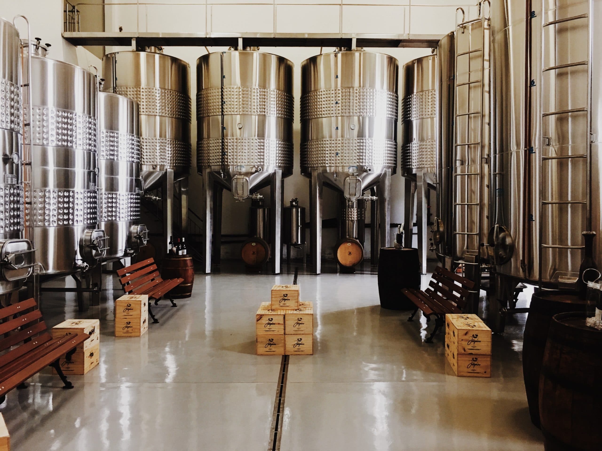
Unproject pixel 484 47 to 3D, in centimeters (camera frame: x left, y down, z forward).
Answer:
(-201, -196, 536)

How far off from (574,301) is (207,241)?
716cm

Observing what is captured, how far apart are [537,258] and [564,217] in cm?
43

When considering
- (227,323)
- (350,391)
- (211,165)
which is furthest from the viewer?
(211,165)

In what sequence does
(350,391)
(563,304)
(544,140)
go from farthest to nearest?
(544,140) → (350,391) → (563,304)

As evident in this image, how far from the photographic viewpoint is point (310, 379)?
3.78m

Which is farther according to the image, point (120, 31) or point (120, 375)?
point (120, 31)

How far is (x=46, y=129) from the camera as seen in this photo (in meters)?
5.12

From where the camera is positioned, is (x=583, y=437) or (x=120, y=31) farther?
(x=120, y=31)

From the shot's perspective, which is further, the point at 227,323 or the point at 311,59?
the point at 311,59

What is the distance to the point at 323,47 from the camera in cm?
1008

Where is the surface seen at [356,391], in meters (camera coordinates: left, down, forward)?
(-0.40, 1.20, 3.54)

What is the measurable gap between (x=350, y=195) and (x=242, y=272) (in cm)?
254

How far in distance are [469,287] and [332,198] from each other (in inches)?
267

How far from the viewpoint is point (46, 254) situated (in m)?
5.16

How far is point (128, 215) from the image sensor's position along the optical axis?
728cm

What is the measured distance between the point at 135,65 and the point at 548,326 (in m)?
8.32

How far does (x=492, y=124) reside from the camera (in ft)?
16.3

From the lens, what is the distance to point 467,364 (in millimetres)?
3842

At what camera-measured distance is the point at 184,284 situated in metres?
6.87

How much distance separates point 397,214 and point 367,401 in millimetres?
8403

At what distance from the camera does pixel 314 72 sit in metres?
9.20

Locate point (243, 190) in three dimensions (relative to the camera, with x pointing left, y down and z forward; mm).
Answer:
(1061, -643, 9070)
